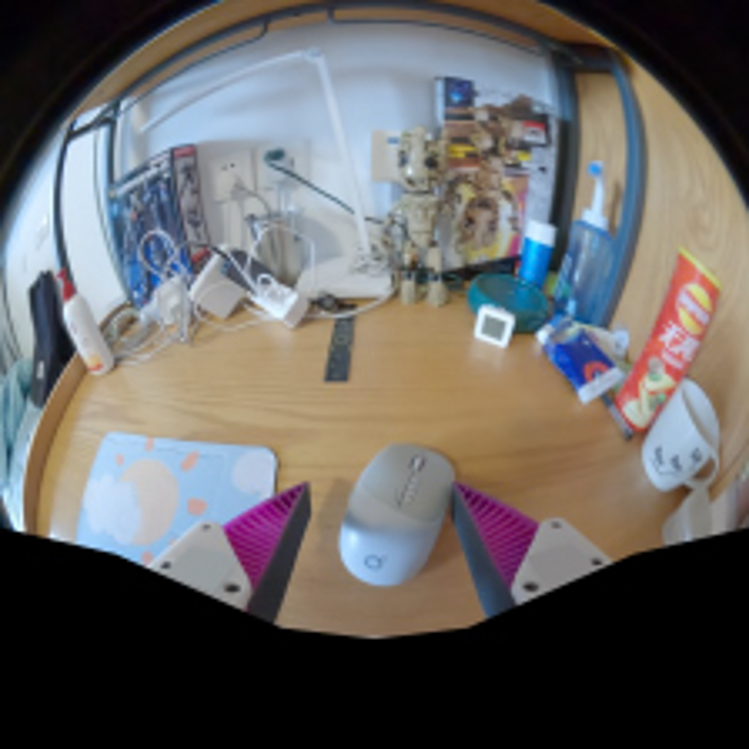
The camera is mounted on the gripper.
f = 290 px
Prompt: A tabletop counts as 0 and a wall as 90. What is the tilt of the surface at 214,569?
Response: 41 degrees

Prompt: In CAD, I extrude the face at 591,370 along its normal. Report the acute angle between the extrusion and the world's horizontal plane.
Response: 76 degrees

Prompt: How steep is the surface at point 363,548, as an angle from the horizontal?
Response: 43 degrees

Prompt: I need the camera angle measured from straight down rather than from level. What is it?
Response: 46 degrees

